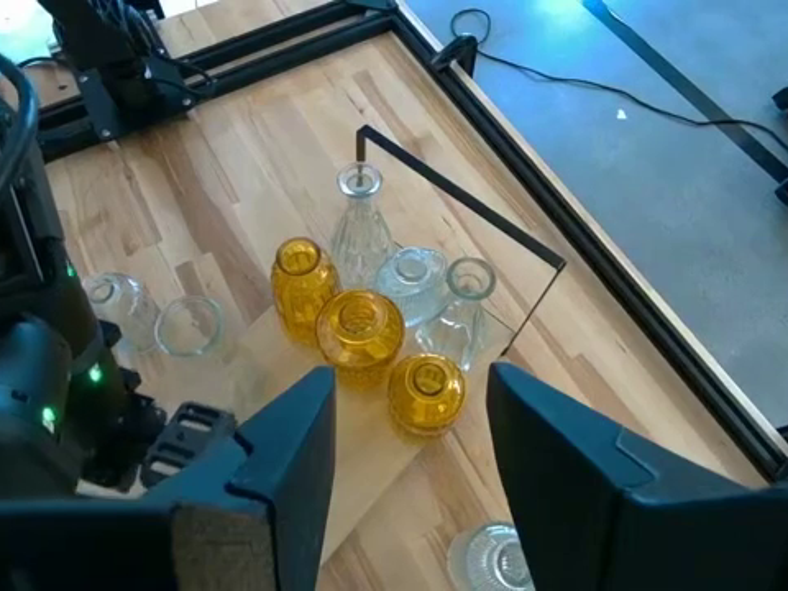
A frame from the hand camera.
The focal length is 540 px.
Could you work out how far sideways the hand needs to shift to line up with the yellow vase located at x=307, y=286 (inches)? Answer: 2.2 inches left
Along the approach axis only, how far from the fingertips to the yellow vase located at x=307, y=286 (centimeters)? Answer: 31.2 centimeters
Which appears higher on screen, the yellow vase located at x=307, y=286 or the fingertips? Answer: the yellow vase located at x=307, y=286
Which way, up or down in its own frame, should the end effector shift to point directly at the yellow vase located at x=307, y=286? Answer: down
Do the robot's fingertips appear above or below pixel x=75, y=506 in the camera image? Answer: above
